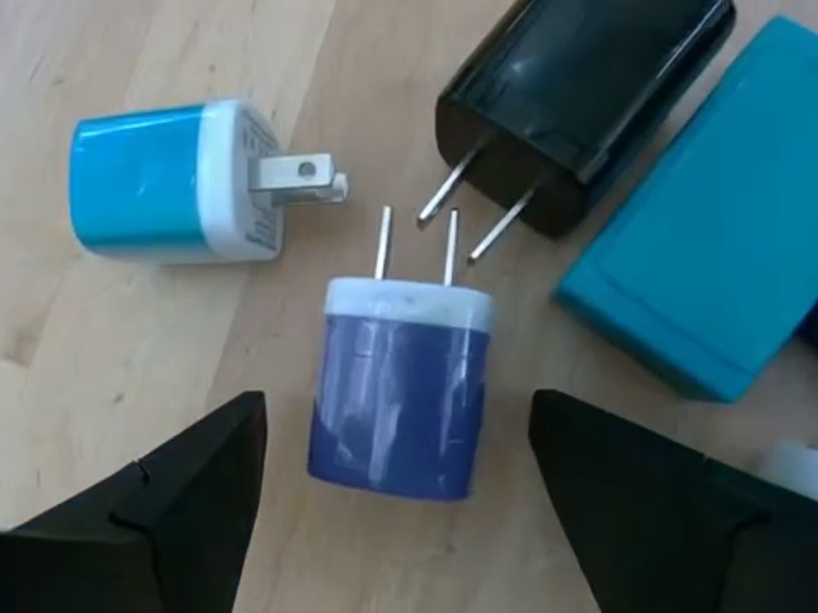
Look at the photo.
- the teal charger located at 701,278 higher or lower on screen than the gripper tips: higher
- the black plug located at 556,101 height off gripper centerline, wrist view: 0.057 m up
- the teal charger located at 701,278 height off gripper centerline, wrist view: 0.029 m up
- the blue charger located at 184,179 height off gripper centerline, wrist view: 0.044 m up
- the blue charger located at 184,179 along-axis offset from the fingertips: 0.006 m
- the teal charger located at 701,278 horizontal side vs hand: right
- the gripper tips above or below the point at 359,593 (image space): above
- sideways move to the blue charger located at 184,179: 0.040 m left
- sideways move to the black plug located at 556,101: 0.024 m right
